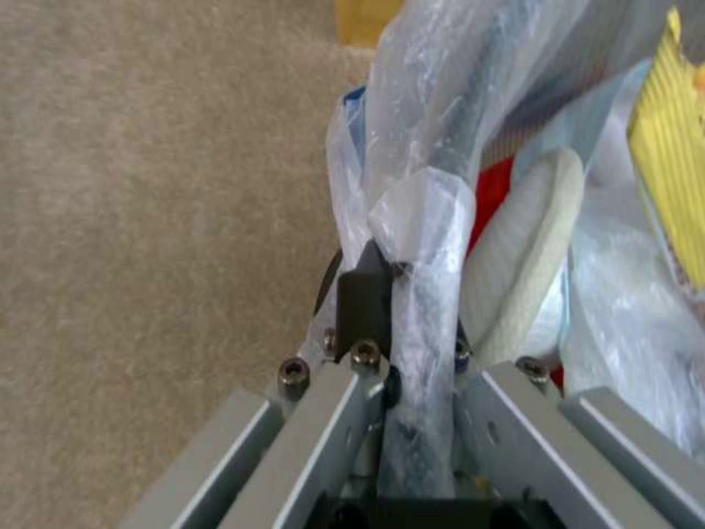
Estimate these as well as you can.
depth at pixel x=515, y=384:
0.085 m
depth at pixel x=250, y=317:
0.388 m
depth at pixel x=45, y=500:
0.308 m
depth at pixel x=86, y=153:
0.384 m
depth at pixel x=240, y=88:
0.449 m
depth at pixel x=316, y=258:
0.424 m
